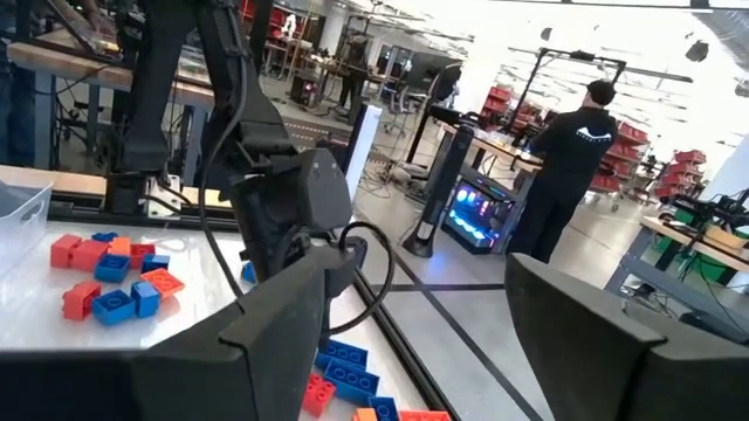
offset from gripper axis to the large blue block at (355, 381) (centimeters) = 3.2 left; 29.3 down
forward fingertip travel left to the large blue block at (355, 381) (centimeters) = 25.2
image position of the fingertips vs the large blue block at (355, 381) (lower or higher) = higher
